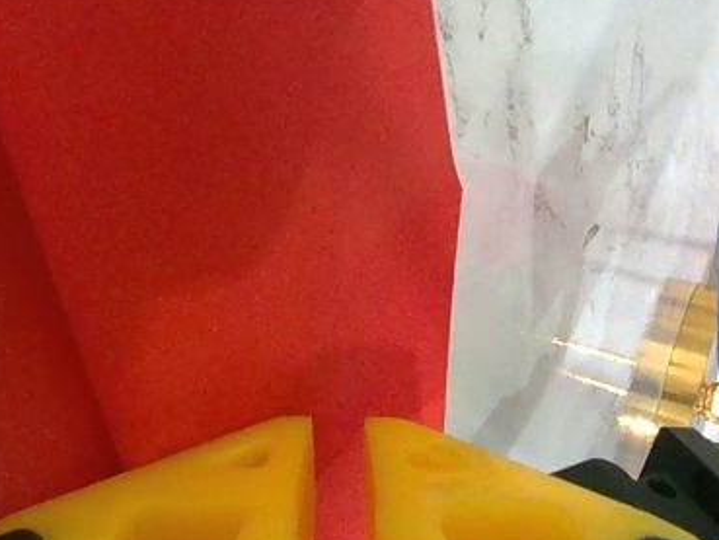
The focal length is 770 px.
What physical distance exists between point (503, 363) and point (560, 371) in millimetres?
59

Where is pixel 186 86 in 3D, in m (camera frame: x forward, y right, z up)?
(0.068, -0.016, 0.017)

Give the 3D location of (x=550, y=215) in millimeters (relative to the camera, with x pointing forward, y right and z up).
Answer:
(190, 47, 14)

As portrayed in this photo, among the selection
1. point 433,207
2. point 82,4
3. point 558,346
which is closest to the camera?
point 82,4

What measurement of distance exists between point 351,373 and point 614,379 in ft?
0.842

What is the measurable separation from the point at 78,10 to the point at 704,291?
530 millimetres

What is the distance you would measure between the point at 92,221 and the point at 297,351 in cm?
3.2

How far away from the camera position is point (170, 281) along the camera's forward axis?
7.3 cm

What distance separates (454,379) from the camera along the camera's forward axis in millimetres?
157

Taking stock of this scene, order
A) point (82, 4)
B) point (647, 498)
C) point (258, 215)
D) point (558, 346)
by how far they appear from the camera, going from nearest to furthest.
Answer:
point (82, 4)
point (258, 215)
point (647, 498)
point (558, 346)

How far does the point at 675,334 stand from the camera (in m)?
0.489

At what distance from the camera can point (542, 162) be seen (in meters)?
0.174

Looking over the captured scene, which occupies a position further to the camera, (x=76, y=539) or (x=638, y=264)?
(x=638, y=264)

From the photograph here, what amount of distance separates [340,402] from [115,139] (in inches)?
1.89

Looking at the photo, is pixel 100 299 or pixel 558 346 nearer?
pixel 100 299

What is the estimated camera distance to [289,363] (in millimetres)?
89

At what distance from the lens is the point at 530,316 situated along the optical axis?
0.641ft

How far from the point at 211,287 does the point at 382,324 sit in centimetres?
3.2

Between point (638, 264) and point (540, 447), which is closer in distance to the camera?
point (540, 447)

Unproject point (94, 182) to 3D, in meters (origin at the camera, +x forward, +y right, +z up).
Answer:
(0.063, -0.022, 0.007)

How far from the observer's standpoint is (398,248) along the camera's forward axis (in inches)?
4.00

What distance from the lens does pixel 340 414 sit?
99 millimetres

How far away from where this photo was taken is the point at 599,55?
0.196 metres
